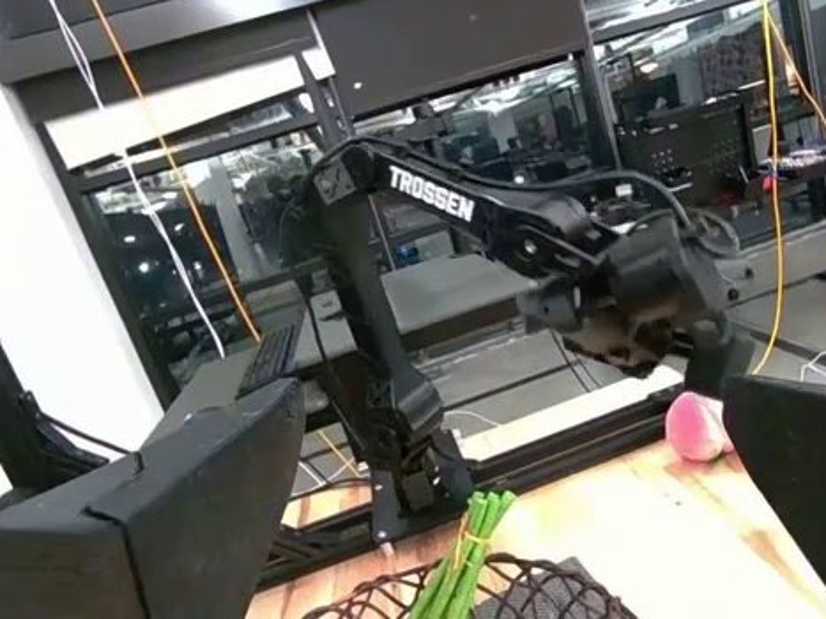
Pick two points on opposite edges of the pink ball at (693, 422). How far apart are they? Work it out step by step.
Actual size: about 7.6 cm
Edges: (686, 392), (704, 461)
Apparent size = sqrt((704 - 686)^2 + (461 - 392)^2) = 71 px
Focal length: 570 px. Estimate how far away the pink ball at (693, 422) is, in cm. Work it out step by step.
Depth = focal length * actual size / apparent size = 570 * 7.6 / 71 = 61.0 cm
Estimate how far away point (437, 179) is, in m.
0.522
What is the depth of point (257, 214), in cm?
353.4
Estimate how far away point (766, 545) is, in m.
0.503
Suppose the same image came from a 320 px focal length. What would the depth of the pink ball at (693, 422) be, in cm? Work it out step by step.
Depth = focal length * actual size / apparent size = 320 * 7.6 / 71 = 34.3 cm
